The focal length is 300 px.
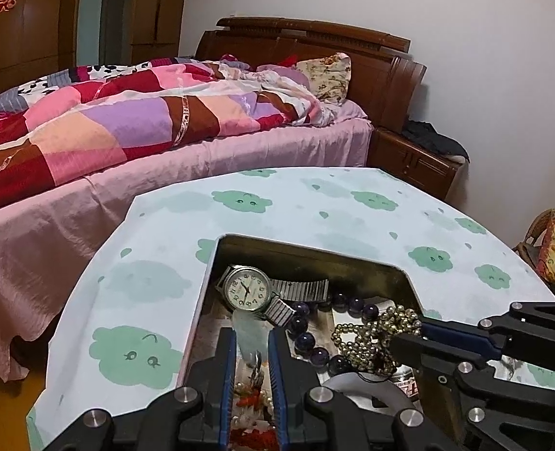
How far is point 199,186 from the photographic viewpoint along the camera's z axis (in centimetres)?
34.3

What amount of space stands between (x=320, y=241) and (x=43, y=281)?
0.667 metres

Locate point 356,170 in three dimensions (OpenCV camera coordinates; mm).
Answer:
(132, -94, 482)

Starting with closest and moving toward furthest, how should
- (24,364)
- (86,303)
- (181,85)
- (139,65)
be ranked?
1. (86,303)
2. (24,364)
3. (181,85)
4. (139,65)

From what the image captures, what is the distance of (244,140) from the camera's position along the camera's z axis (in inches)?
39.59

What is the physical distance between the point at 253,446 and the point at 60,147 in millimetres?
757

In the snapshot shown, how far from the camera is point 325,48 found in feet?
5.803

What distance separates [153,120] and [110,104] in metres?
0.151

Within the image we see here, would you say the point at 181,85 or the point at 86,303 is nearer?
the point at 86,303

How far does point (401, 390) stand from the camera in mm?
156

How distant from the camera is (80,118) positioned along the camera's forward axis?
2.102 feet

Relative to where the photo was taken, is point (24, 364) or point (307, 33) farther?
point (307, 33)

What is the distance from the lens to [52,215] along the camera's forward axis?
1.760 feet

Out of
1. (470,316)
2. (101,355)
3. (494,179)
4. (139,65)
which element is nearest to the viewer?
(101,355)

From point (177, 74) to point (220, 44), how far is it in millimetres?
1590

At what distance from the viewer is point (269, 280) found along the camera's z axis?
215 millimetres

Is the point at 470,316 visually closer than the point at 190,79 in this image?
Yes

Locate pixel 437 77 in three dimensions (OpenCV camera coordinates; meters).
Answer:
(1.033, -0.968, 1.546)

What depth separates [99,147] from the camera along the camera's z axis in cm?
64.4

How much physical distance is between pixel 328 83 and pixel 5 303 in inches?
71.81

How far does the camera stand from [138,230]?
0.870 feet

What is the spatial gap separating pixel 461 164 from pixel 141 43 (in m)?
3.160

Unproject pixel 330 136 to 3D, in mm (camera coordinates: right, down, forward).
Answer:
(251, -416, 1342)
